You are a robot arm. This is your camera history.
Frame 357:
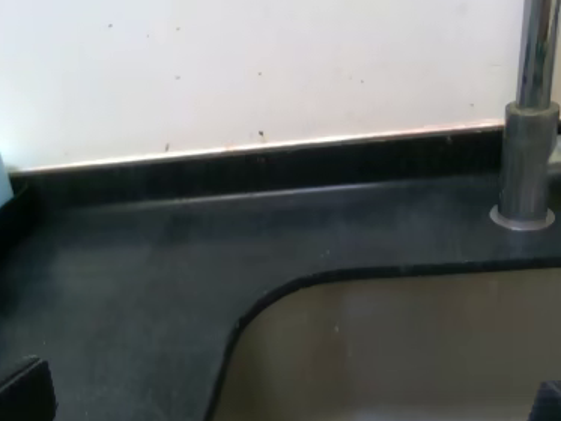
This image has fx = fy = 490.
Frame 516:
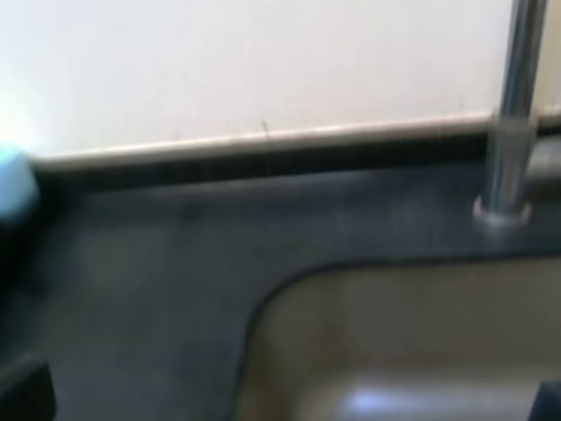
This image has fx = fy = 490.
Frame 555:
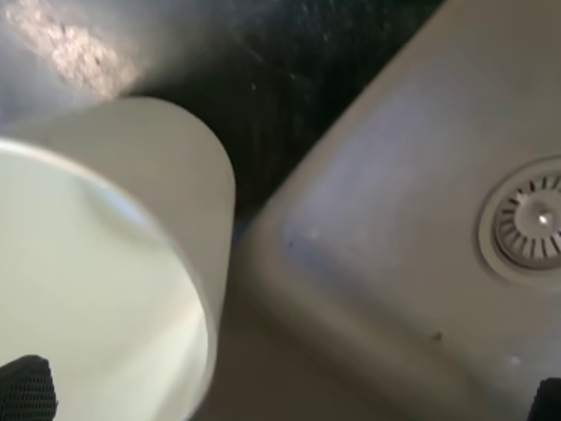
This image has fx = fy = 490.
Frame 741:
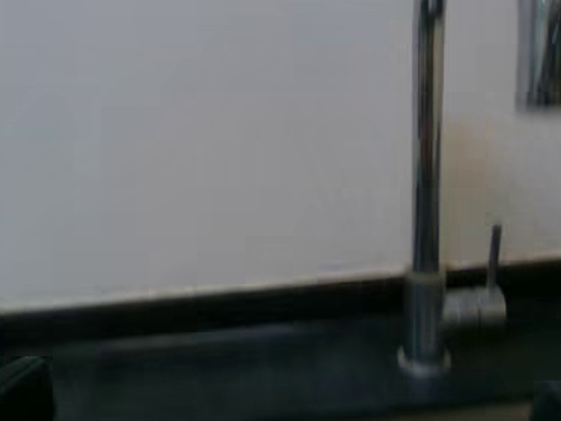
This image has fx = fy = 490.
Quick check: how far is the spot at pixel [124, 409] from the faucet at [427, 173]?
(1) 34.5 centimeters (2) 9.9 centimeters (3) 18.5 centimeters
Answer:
(1) 34.5 centimeters
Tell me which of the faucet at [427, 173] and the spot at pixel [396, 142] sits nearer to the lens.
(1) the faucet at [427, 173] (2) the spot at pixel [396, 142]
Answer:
(1) the faucet at [427, 173]
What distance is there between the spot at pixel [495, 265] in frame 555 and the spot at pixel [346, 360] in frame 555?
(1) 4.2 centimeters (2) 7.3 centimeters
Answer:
(2) 7.3 centimeters
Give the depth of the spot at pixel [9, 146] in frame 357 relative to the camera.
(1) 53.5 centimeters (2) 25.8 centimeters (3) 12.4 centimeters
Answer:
(1) 53.5 centimeters
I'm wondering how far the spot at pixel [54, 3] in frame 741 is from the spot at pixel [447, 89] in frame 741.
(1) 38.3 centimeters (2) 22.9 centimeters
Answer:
(1) 38.3 centimeters
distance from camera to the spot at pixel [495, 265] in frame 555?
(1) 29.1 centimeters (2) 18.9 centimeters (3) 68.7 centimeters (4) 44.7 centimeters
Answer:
(2) 18.9 centimeters
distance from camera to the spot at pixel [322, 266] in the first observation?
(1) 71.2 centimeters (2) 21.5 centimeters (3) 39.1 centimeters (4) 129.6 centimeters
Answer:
(3) 39.1 centimeters
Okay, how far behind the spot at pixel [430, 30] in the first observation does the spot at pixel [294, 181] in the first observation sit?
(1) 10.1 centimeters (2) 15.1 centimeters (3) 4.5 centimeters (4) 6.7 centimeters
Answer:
(4) 6.7 centimeters
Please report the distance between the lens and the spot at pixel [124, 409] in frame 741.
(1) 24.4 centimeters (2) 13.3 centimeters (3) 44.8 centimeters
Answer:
(3) 44.8 centimeters
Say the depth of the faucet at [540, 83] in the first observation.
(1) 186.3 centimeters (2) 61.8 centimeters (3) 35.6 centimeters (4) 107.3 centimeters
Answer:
(3) 35.6 centimeters
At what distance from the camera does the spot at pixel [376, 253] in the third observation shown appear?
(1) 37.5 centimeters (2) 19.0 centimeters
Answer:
(2) 19.0 centimeters
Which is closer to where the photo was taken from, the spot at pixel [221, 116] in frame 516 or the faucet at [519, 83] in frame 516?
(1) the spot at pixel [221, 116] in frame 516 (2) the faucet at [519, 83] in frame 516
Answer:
(2) the faucet at [519, 83] in frame 516
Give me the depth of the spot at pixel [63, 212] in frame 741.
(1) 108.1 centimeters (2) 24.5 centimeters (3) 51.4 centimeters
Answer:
(3) 51.4 centimeters
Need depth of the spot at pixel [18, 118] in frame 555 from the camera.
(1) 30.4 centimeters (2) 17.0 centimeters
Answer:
(2) 17.0 centimeters
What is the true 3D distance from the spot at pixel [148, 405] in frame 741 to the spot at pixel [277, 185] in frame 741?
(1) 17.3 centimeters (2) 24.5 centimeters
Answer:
(2) 24.5 centimeters
